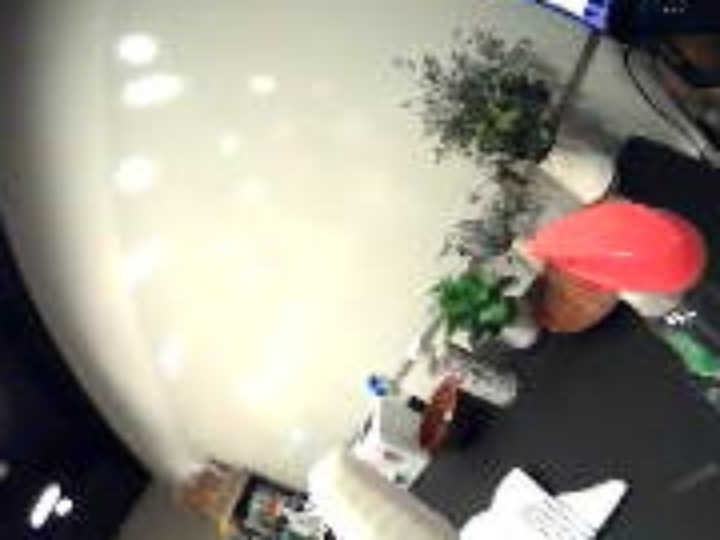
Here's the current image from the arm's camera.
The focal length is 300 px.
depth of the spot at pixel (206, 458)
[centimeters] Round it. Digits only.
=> 230
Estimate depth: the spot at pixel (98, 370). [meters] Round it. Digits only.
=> 2.44
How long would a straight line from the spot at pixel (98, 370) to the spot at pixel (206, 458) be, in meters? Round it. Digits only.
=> 1.57
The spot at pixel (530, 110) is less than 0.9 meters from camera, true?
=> Yep
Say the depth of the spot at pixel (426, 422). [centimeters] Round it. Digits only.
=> 72
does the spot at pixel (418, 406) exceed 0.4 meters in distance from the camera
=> Yep
